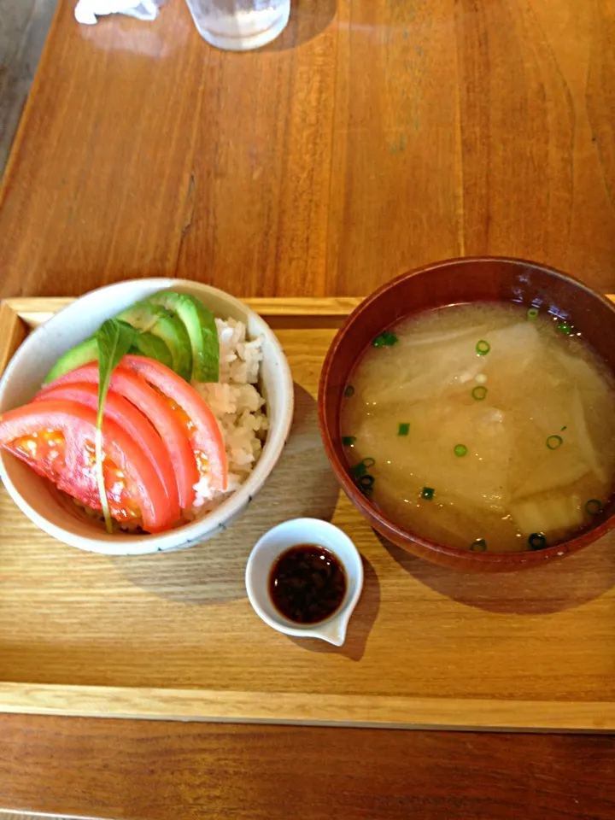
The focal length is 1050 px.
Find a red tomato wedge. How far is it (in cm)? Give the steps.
Pixel: (155, 418)
Edge pixels: (90, 363), (198, 477)
Size in the image = sqrt((198 - 90)^2 + (477 - 363)^2) = 157 px
Real size: about 6.8 cm
Distance = focal length * real size / size in the image = 1050 * 6.8 / 157 = 45.5 cm
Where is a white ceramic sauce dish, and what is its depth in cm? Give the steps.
Pixel: (274, 553)
Edge pixels: (279, 525), (337, 645)
Size in the image = sqrt((337 - 279)^2 + (645 - 525)^2) = 133 px
Real size: about 5.8 cm
Distance = focal length * real size / size in the image = 1050 * 5.8 / 133 = 45.8 cm
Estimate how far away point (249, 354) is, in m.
0.494
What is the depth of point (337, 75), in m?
0.622
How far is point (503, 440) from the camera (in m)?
0.460
